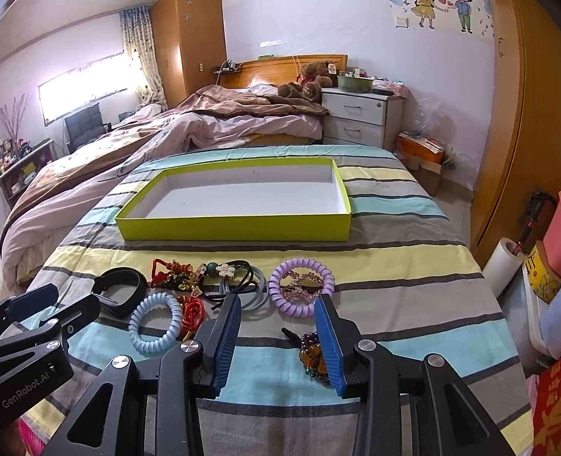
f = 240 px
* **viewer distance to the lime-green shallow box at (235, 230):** 23.8 cm.
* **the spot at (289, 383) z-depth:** 12.9 cm.
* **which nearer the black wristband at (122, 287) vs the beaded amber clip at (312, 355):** The beaded amber clip.
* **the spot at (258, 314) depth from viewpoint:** 17.6 cm.
